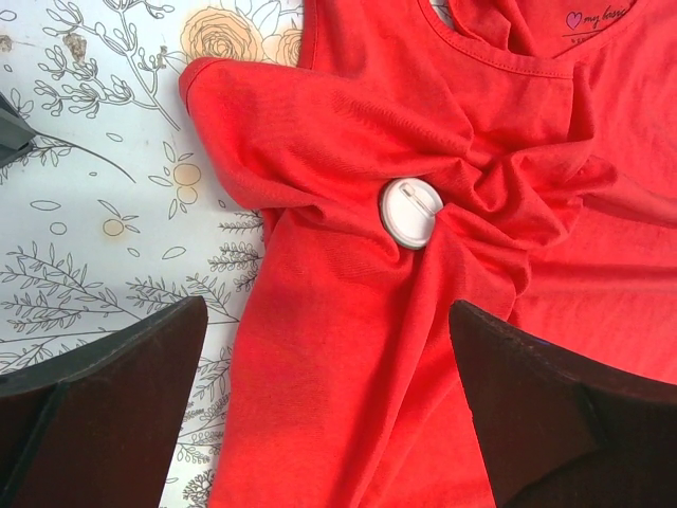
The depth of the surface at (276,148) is 18.8 centimetres.
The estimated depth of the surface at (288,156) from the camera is 19.1 centimetres.
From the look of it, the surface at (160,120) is 19.7 centimetres from the camera.
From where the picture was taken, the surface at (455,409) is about 25.9 centimetres away.
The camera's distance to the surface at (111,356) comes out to 9.1 centimetres.
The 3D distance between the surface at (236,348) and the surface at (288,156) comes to 9.6 centimetres.
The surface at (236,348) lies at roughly 20.4 centimetres from the camera.
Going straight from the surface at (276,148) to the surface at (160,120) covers 6.0 centimetres.
